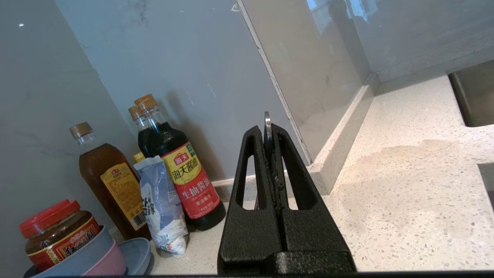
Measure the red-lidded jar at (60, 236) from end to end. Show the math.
Actual span ≈ 7.7 cm
Edges: (44, 209), (71, 254)
Span in pixels = √((71 - 44)² + (254 - 209)²) = 52 px
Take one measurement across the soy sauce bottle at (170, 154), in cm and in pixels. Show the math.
Actual span ≈ 25.2 cm
Edges: (135, 100), (216, 224)
Span in pixels = √((216 - 135)² + (224 - 100)²) = 148 px
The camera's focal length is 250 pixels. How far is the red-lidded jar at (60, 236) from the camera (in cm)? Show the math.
Distance = focal length × actual span / span in pixels = 250 × 7.7 / 52 = 37.0 cm
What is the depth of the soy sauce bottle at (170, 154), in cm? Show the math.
Distance = focal length × actual span / span in pixels = 250 × 25.2 / 148 = 42.6 cm
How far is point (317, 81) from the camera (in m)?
0.47
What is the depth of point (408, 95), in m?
0.62
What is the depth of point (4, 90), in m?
0.47
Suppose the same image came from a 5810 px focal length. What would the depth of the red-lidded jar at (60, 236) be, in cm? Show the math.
Distance = focal length × actual span / span in pixels = 5810 × 7.7 / 52 = 860.3 cm
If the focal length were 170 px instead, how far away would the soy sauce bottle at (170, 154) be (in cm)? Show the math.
Distance = focal length × actual span / span in pixels = 170 × 25.2 / 148 = 28.9 cm
